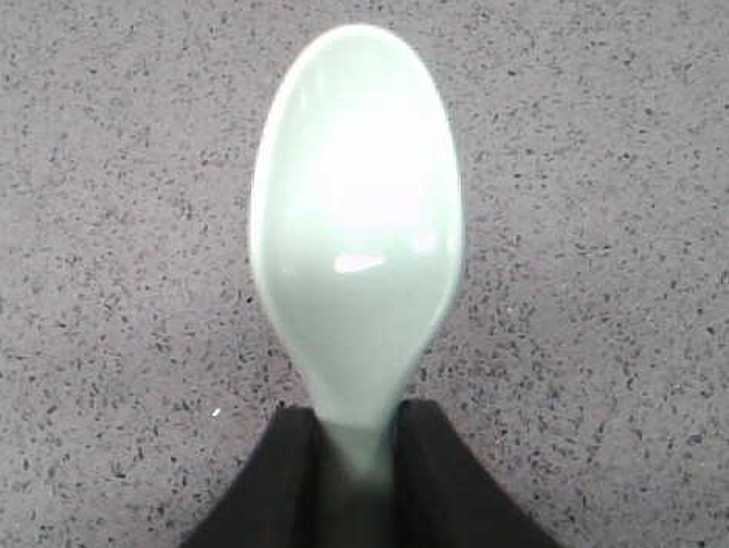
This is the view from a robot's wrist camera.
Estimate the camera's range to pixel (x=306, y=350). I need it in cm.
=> 11.6 centimetres
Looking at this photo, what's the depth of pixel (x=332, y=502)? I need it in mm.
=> 109 millimetres
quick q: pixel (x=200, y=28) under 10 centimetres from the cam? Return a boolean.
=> false
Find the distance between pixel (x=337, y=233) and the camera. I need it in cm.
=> 11.7 centimetres
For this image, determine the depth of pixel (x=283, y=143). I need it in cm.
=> 11.6 centimetres
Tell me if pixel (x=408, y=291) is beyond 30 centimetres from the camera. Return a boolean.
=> false
